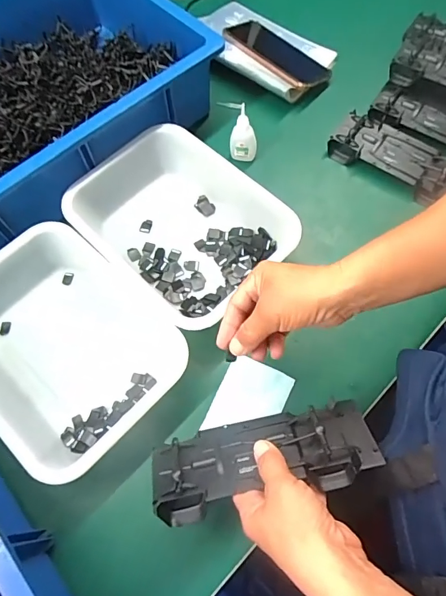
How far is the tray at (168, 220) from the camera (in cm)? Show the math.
Endpoints: (75, 182), (218, 323)
Physical span ≈ 24.1 cm
Span in pixels = sqrt((218 - 75)^2 + (323 - 182)^2) = 201 px
Focal length ≈ 430 px
Distance = focal length * physical span / span in pixels = 430 * 24.1 / 201 = 51.6 cm
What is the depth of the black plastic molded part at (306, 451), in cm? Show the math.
Endpoints: (152, 489), (374, 437)
Physical span ≈ 20.0 cm
Span in pixels = sqrt((374 - 152)^2 + (489 - 437)^2) = 228 px
Distance = focal length * physical span / span in pixels = 430 * 20.0 / 228 = 37.7 cm
